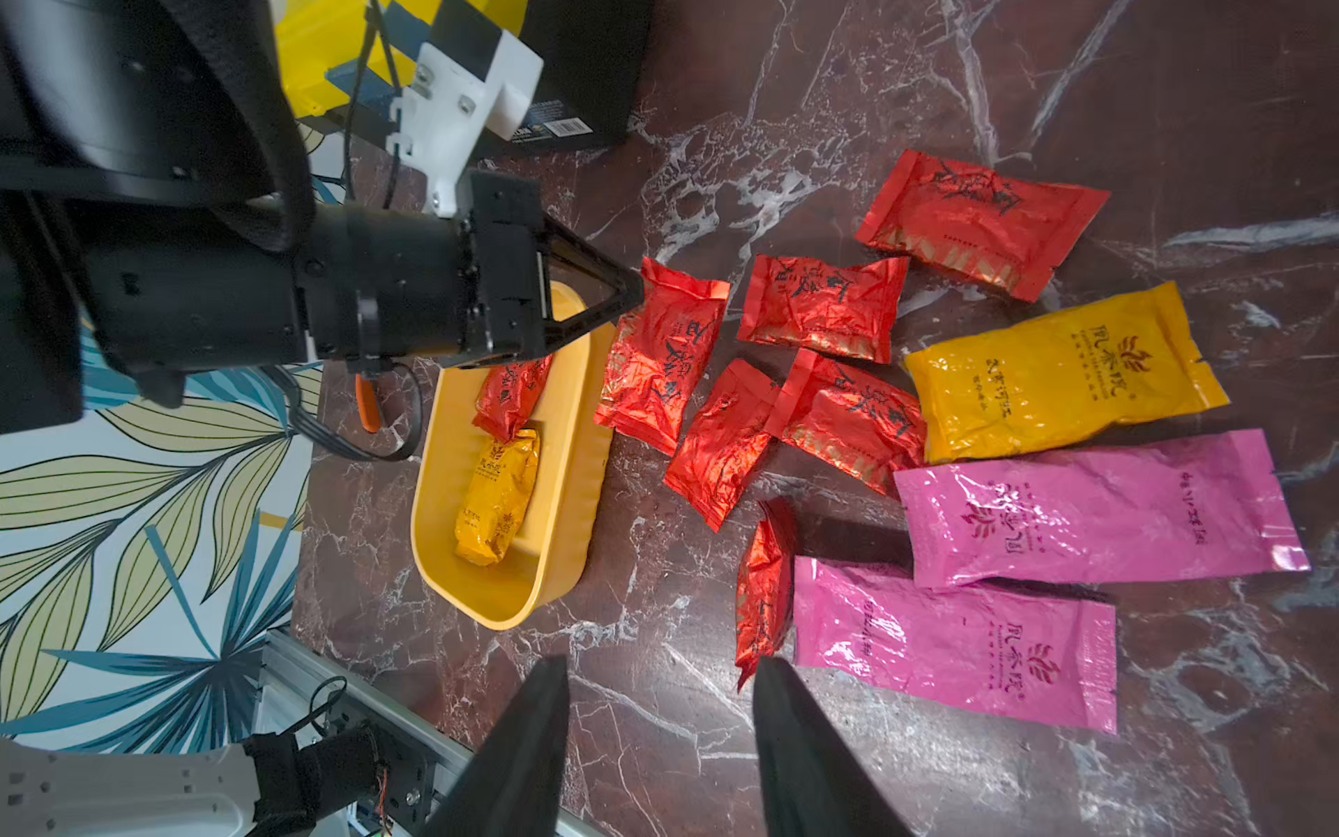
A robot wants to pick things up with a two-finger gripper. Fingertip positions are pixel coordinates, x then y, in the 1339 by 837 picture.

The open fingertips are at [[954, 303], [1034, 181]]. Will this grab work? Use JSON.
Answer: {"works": true}

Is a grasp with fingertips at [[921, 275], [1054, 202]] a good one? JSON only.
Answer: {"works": false, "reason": "finger_hits_object"}

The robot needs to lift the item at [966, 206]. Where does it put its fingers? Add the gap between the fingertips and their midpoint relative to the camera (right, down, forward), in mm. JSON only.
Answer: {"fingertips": [[941, 309], [1027, 169]], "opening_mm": 78, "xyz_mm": [179, -87, 258]}

